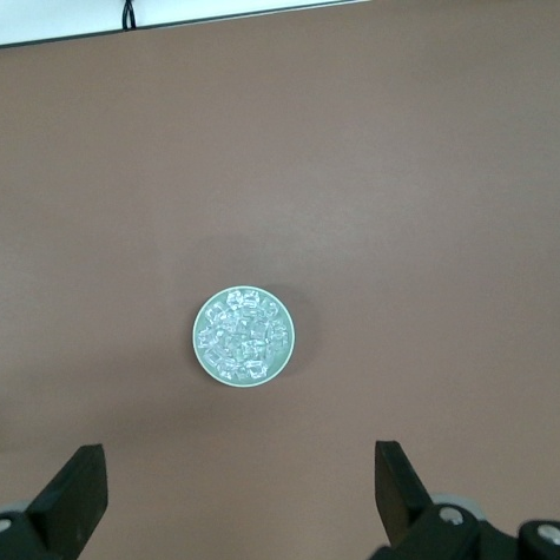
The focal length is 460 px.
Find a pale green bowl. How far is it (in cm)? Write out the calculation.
Position in the image: (281, 360)
Edge pixels: (243, 285), (243, 387)
Size in pixels = 387 - 285 = 102 px
Actual size ≈ 13.6 cm
Distance from the camera = focal length × actual size / size in pixels = 460 × 13.6 / 102 = 61.3 cm
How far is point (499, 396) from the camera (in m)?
0.669
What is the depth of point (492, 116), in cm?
65.7
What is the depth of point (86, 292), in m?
0.645
